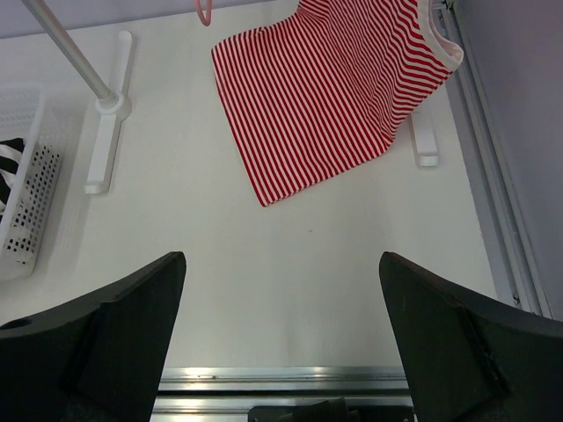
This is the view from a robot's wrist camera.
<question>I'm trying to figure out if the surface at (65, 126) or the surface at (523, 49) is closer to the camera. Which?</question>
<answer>the surface at (523, 49)</answer>
